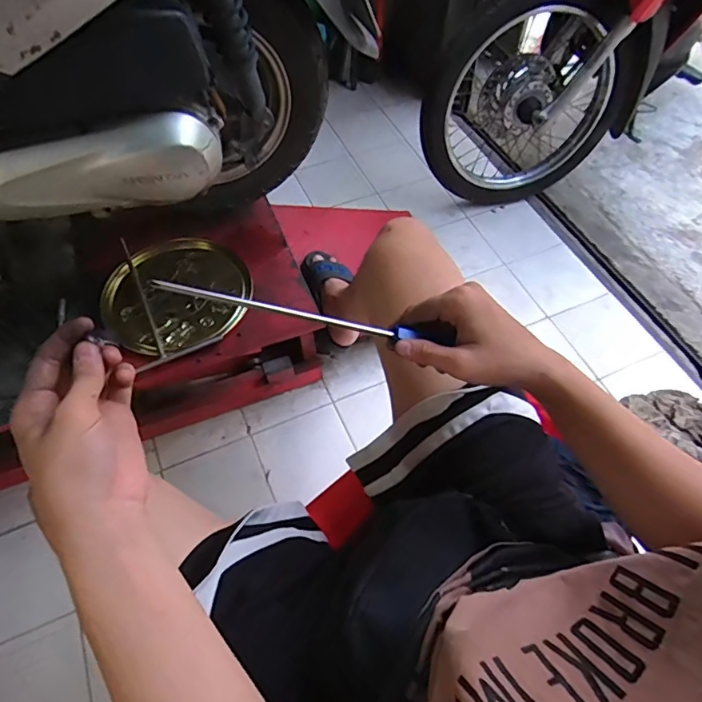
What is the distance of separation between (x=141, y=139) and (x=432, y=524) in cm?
60.9

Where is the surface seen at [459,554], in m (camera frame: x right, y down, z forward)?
(0.095, 0.179, 0.440)

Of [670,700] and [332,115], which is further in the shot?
[332,115]

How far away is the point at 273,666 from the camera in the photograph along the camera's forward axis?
17.46 inches

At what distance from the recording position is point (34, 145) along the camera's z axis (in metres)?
0.645

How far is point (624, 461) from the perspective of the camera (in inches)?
14.89

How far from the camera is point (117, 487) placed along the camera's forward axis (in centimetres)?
31.2

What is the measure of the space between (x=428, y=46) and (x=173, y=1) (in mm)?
1221

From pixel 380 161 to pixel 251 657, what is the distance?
1460 mm

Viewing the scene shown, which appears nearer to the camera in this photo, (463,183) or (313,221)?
(313,221)

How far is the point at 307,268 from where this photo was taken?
3.653ft

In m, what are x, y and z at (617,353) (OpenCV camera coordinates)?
(0.641, 0.007, 1.203)

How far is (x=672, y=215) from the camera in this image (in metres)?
1.528

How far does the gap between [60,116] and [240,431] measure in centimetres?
68.9

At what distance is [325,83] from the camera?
831mm

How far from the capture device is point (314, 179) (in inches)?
61.98

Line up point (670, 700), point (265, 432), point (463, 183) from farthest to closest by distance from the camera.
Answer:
point (463, 183)
point (265, 432)
point (670, 700)

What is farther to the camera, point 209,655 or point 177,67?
point 177,67

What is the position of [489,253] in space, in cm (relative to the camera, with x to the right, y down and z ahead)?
(37.9, -26.6, 136.8)

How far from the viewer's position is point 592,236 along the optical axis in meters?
1.446

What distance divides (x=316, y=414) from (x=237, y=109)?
639 mm

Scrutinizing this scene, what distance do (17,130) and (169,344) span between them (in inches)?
14.28

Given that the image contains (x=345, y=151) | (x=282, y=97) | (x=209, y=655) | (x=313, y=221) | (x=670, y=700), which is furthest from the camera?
(x=345, y=151)
